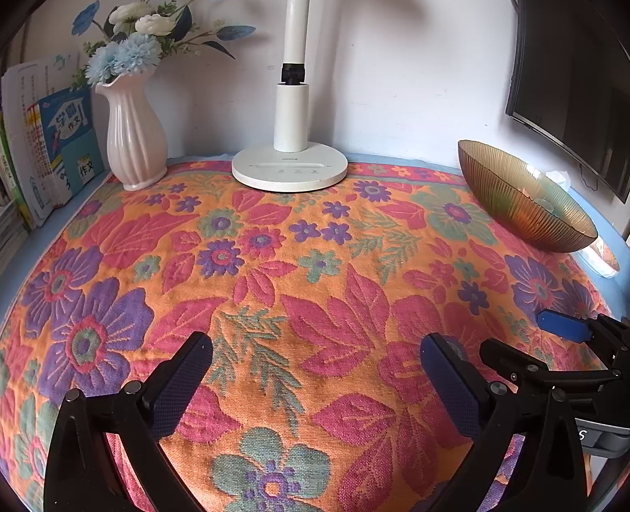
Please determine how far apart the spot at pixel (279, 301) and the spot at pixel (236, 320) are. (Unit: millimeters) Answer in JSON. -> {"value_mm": 32}
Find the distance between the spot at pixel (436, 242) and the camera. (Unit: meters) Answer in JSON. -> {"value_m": 0.230}
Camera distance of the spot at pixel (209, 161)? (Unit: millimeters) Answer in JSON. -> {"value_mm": 336}
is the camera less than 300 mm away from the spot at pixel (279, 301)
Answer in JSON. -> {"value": true}
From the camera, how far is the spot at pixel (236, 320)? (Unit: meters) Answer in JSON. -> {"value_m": 0.152}
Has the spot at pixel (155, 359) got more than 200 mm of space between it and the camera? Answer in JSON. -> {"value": false}
